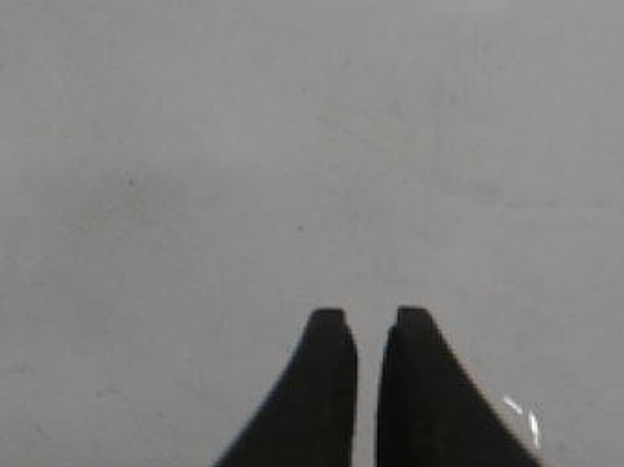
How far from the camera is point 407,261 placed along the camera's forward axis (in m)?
0.225

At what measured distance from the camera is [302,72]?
0.231 metres

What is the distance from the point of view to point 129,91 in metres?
0.233

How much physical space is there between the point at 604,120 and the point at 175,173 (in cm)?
10.9

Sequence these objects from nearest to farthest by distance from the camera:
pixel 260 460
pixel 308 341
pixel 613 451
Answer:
pixel 260 460
pixel 308 341
pixel 613 451

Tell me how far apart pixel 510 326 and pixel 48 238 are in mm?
115

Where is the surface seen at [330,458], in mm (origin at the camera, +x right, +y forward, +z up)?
(2, 83, -19)

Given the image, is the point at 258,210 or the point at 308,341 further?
the point at 258,210

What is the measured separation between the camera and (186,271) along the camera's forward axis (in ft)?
0.752

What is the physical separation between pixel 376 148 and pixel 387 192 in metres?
0.012

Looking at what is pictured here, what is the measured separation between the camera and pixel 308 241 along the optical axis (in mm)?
227

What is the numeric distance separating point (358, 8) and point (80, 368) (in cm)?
11.3

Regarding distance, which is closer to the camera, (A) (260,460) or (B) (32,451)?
(A) (260,460)

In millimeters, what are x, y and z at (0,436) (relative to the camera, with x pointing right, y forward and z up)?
(-73, 230, -47)

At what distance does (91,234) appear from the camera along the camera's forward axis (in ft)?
0.758

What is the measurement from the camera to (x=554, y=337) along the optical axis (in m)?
0.221

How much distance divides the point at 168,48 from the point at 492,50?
0.084m

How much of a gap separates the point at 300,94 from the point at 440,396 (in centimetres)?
14.8

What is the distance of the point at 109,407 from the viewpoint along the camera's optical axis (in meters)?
0.228

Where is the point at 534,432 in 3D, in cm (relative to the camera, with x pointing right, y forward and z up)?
(5.3, 22.0, -4.7)

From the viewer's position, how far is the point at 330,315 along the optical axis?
110mm

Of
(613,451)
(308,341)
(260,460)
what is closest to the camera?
(260,460)

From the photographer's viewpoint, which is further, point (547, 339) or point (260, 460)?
point (547, 339)
